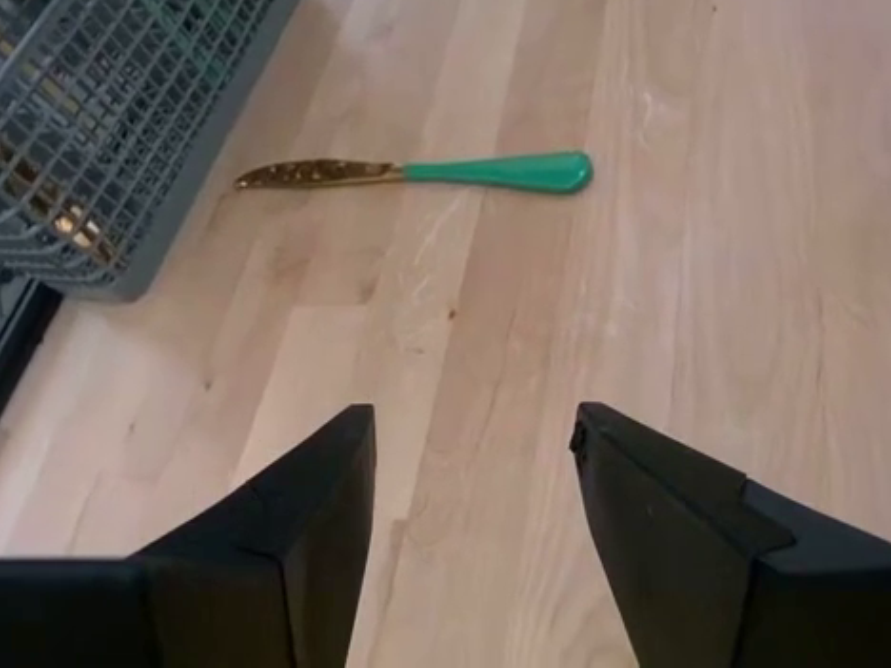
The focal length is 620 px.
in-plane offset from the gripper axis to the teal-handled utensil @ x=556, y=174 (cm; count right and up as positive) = (5.4, 2.7)
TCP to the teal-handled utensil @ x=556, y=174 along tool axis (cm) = 19.8
